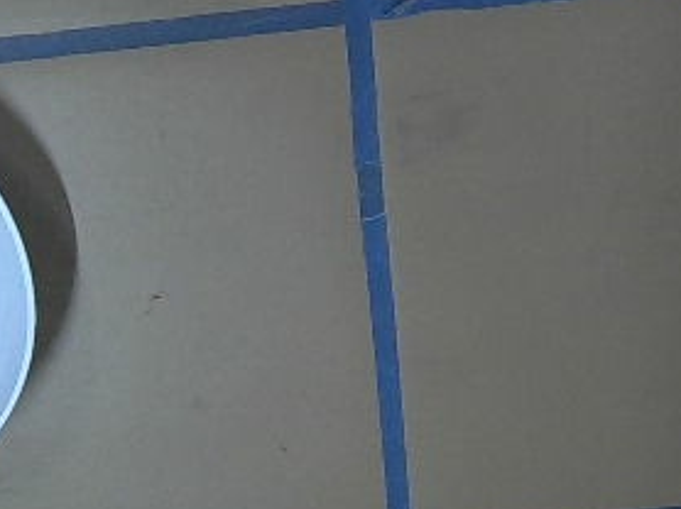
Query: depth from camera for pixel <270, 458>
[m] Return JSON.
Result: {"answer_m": 0.504}
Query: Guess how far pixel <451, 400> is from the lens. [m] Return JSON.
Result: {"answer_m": 0.496}
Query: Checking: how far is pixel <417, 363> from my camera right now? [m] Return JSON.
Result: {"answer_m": 0.489}
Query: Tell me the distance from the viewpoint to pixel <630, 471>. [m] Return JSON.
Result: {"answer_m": 0.511}
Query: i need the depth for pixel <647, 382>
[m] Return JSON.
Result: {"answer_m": 0.496}
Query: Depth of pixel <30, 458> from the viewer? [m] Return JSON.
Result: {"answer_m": 0.502}
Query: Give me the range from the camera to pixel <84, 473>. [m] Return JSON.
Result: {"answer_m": 0.505}
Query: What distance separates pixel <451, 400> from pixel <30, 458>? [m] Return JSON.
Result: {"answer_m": 0.187}
